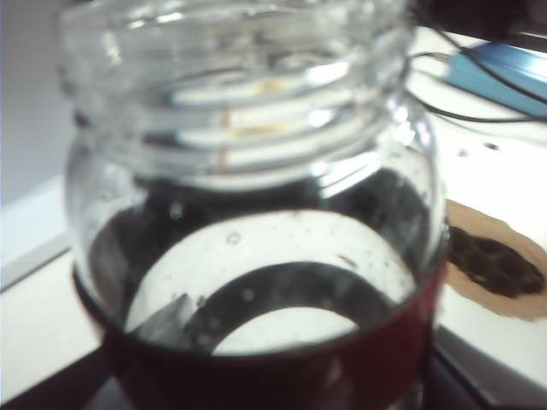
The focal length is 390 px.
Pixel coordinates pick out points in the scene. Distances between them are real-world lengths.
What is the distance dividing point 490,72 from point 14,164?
1.557 feet

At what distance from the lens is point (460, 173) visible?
1.094 feet

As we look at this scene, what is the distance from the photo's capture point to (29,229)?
0.243 meters

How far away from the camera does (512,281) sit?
25.5cm

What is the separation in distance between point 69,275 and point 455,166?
1.015 feet

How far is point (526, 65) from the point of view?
495mm

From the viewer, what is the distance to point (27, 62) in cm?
20.2

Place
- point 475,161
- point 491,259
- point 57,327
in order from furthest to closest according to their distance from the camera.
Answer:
point 475,161
point 491,259
point 57,327

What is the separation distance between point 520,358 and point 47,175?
12.07 inches

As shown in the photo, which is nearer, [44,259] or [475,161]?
[44,259]

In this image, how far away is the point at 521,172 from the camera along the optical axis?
0.343m

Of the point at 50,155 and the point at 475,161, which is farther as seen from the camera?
the point at 475,161

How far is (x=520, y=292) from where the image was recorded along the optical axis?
0.250m

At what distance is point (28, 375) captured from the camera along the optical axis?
19.4 centimetres

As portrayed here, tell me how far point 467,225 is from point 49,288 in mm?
282

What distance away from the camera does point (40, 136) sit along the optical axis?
235mm

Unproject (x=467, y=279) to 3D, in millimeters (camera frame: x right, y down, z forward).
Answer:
(119, 47, 250)

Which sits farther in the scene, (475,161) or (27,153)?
(475,161)

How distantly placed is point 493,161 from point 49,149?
0.352 metres

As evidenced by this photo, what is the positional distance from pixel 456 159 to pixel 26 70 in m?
0.325

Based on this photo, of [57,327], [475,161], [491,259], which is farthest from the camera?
[475,161]

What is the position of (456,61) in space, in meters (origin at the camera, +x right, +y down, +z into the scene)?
(0.213, -0.175, 0.472)

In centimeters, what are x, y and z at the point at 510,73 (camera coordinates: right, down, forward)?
(27.9, -16.1, 47.3)
